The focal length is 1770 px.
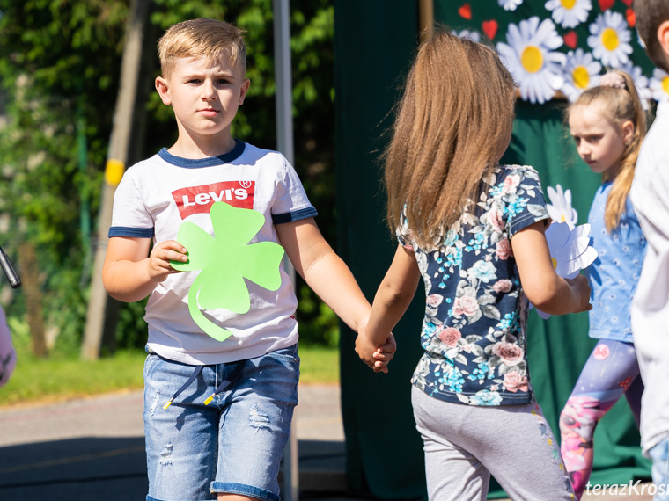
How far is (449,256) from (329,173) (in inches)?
961

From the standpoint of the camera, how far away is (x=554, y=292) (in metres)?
3.95

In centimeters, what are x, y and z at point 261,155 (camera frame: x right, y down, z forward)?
(-20, -26, 486)

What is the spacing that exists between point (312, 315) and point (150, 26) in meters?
5.94

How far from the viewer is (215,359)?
4574mm

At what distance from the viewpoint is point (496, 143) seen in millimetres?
4273

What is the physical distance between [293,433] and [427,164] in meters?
3.31

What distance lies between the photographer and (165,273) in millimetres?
4356

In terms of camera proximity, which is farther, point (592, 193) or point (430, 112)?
point (592, 193)

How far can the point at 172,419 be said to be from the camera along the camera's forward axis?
4.54m

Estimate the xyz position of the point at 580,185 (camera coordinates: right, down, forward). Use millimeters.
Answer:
(1222, -321, 8804)

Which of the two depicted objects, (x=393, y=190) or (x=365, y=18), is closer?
(x=393, y=190)

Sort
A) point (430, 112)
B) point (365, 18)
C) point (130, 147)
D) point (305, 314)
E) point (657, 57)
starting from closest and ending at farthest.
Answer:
point (657, 57), point (430, 112), point (365, 18), point (130, 147), point (305, 314)

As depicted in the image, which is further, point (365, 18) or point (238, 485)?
point (365, 18)

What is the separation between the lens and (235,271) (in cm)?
446

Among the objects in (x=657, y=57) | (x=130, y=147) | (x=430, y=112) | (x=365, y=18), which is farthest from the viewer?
(x=130, y=147)

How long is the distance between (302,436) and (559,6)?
4.29 meters

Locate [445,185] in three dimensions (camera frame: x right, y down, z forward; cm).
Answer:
(27, -15, 423)

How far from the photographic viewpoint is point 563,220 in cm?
749

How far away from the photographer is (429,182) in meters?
4.27

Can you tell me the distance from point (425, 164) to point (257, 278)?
530 mm

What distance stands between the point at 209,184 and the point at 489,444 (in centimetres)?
108

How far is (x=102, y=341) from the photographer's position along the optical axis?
920 inches
